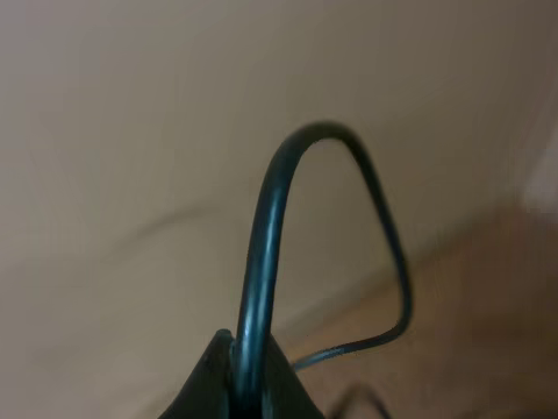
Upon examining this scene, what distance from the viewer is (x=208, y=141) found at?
20.3 centimetres

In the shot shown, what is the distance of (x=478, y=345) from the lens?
0.360 meters

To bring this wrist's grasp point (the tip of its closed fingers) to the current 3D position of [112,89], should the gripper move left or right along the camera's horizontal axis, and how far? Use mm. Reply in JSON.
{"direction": "left", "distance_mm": 66}

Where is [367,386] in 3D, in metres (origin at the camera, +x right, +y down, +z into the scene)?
(0.078, 0.157, 0.341)

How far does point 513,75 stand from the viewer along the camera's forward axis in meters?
0.313

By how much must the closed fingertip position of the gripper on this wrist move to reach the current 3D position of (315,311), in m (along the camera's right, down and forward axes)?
(0.043, 0.064, 0.275)

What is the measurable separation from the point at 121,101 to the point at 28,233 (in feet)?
0.261

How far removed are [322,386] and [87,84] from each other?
1.016 feet

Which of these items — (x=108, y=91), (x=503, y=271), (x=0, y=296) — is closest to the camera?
(x=108, y=91)

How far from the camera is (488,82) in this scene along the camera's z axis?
30.2 centimetres

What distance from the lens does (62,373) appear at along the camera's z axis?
235 mm

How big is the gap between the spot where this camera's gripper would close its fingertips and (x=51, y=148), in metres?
0.130

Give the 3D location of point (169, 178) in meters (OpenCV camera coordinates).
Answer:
(-0.060, -0.017, 0.200)

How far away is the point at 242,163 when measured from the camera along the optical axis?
0.223 m

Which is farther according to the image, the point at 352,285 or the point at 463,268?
the point at 463,268

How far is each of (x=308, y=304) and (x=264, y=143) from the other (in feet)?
0.616

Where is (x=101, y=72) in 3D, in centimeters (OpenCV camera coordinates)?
(-7.7, -5.9, 15.6)

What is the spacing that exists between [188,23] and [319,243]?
0.203m

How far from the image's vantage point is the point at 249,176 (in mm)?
231

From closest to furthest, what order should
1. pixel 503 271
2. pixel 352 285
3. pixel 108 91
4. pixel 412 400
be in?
pixel 108 91, pixel 412 400, pixel 352 285, pixel 503 271

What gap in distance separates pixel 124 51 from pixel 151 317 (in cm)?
17.2

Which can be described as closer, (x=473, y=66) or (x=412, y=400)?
(x=473, y=66)

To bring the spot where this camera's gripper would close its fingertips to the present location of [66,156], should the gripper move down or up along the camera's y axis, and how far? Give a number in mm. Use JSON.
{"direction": "up", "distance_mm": 59}

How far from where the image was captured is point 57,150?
6.35 inches

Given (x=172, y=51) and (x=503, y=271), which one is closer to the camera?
(x=172, y=51)

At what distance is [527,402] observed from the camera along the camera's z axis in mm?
323

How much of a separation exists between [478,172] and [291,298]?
21.3 centimetres
